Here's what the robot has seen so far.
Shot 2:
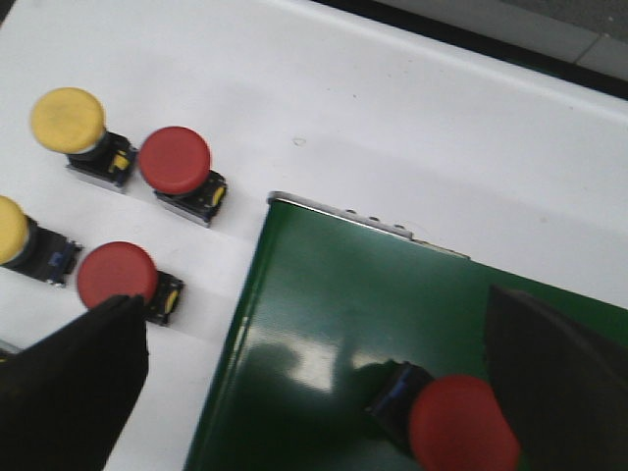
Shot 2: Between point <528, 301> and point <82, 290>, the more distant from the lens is point <82, 290>.
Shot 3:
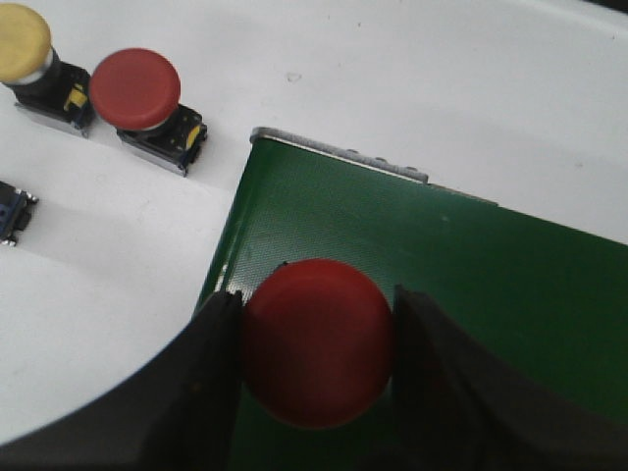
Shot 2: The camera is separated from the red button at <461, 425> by 17.6 centimeters.
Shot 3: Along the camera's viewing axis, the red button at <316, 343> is 11.5 centimeters out.
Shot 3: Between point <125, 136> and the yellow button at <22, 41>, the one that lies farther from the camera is point <125, 136>.
